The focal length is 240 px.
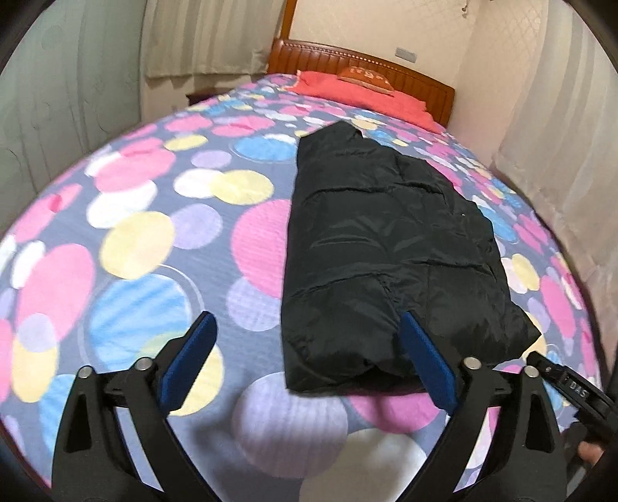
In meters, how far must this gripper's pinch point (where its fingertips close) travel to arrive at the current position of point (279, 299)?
0.098

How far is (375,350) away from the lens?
4.92 inches

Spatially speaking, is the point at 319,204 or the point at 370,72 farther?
the point at 370,72

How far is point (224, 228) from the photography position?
0.274 m

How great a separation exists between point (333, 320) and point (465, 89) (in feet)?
6.353

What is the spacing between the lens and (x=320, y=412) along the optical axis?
0.153 metres

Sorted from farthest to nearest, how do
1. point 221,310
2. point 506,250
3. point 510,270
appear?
point 506,250, point 510,270, point 221,310

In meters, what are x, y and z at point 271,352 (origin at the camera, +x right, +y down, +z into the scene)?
(-0.033, 0.086, 0.184)

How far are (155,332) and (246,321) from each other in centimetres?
8.7

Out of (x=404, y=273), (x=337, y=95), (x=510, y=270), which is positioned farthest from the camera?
(x=337, y=95)

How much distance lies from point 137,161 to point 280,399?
1.540 feet

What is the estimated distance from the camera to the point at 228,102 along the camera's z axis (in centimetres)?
75.1

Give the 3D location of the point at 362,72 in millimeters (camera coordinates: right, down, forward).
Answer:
(312, -1076, 1113)

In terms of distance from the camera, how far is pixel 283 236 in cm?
28.7

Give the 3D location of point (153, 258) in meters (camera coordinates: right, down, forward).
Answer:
(-0.172, 0.009, 0.218)

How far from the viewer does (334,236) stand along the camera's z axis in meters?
0.184

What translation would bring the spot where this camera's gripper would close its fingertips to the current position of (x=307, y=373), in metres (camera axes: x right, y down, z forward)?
(-0.002, 0.050, 0.016)

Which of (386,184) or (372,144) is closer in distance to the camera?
(386,184)

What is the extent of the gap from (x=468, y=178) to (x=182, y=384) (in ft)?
2.980

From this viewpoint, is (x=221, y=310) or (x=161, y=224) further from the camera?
(x=161, y=224)

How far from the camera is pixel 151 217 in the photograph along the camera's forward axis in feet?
0.845

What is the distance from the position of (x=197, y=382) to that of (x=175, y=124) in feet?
2.134

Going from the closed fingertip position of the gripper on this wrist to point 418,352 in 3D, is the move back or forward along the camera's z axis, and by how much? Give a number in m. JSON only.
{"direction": "back", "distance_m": 0.042}

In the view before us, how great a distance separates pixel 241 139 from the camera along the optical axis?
0.482 metres

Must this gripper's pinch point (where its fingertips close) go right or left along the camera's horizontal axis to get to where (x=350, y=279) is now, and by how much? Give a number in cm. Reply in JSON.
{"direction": "right", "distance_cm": 2.6}

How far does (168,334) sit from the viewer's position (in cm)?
17.0

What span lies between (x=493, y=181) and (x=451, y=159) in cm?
24.3
